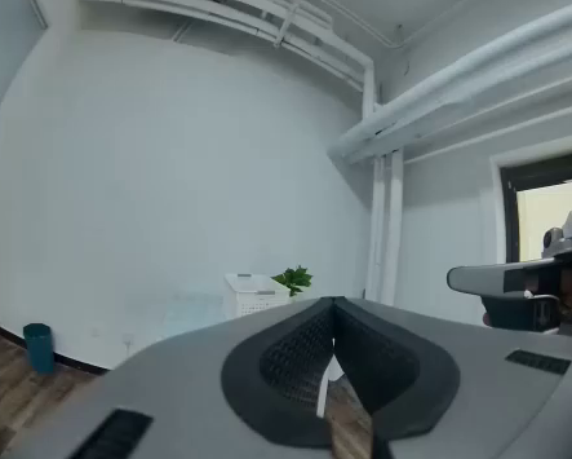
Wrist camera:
What's farther from the viewpoint: pixel 368,276 or the basket at pixel 258,292?
Pixel 368,276
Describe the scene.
A grey and black gripper fills the lower part of the view in a room with pale walls and white pipes running along the walls and ceiling. A white basket and a leafy green plant are visible beyond the gripper, and a teal bin stands on the wood-look floor at the left. Part of a dark-framed opening and another grey device are at the right.
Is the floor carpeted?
No, it looks like wood.
